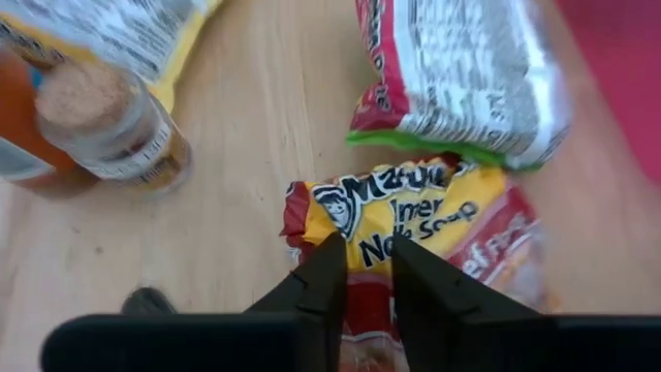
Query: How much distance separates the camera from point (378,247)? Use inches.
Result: About 4.2 inches.
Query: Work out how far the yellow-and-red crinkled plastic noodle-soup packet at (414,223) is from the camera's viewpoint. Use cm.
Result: Roughly 11.4 centimeters from the viewpoint.
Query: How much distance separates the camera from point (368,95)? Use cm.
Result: Roughly 13.7 centimeters.
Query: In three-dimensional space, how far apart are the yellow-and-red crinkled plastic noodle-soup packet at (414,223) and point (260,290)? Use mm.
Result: 77 millimeters
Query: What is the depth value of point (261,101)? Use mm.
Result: It's about 187 millimeters away.
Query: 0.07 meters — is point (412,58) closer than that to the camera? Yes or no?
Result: No
